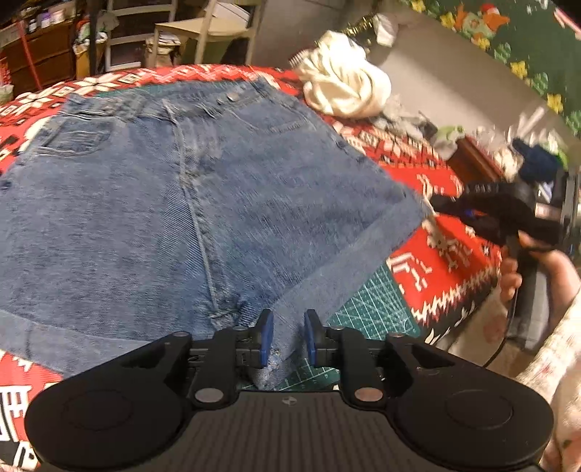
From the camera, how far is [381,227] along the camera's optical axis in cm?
27.7

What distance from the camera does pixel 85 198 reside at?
0.184 m

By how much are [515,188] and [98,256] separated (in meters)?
0.366

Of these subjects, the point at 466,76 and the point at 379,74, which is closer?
the point at 379,74

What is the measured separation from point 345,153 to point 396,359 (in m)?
0.303

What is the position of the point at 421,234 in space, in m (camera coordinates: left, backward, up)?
(-0.162, -0.308, 0.025)

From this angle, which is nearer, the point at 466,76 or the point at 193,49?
the point at 466,76

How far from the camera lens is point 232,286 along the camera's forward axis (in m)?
0.189

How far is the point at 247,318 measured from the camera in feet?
0.590

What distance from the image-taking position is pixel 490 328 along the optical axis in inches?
10.57

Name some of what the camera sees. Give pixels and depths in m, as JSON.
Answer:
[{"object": "red patterned tablecloth", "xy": [446, 261], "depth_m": 0.297}, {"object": "green cutting mat", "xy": [370, 308], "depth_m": 0.227}]

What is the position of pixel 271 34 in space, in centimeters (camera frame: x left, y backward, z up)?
(11.0, -121.3, 130.8)

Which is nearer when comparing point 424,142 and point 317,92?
point 317,92

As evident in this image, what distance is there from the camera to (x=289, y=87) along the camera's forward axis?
427mm

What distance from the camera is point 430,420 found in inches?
1.85

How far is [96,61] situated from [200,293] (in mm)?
1709

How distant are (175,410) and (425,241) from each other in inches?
12.66

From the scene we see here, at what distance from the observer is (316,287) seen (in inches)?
8.31
